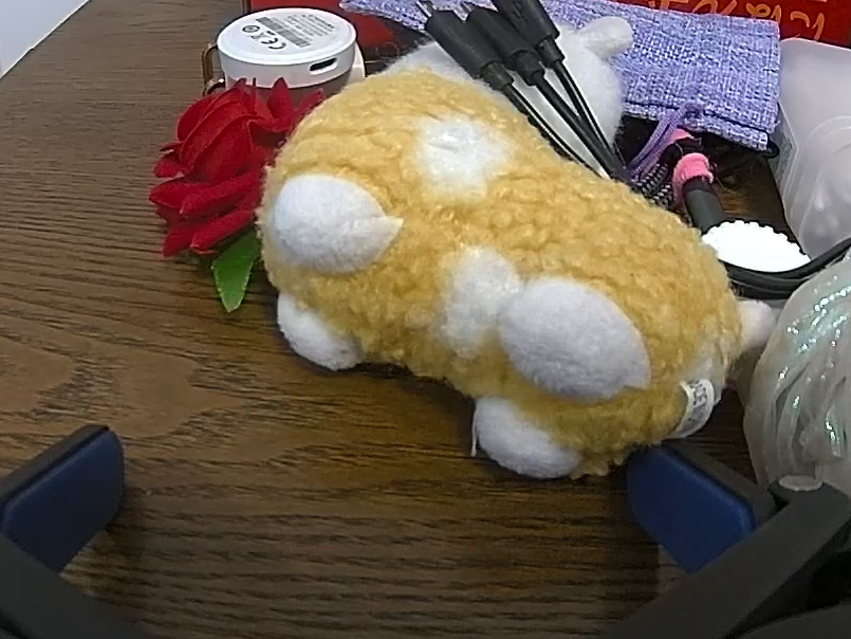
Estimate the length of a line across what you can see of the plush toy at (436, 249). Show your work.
Physical span ~ 9.0 cm
Opposite edges: (287, 143), (692, 430)
Span in pixels = sqrt((692 - 287)**2 + (430 - 143)**2) = 496 px
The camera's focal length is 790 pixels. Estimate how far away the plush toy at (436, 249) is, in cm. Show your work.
Depth = focal length * physical span / span in pixels = 790 * 9.0 / 496 = 14.3 cm
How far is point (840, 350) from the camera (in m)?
0.116
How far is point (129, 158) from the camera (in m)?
0.245
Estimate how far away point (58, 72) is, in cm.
29.7
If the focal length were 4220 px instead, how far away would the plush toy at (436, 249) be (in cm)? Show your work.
Depth = focal length * physical span / span in pixels = 4220 * 9.0 / 496 = 76.6 cm
